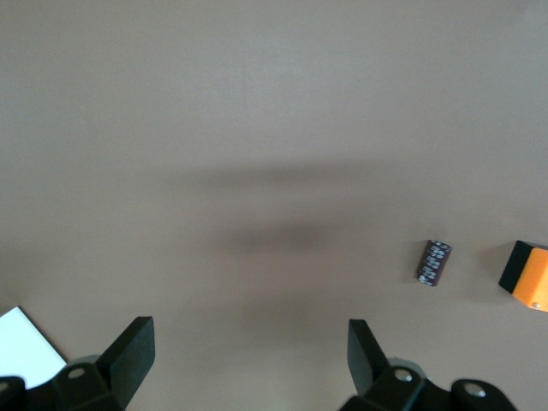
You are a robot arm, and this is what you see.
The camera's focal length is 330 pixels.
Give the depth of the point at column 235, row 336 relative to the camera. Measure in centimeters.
52.4

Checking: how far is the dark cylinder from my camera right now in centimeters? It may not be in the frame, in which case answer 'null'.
46.7

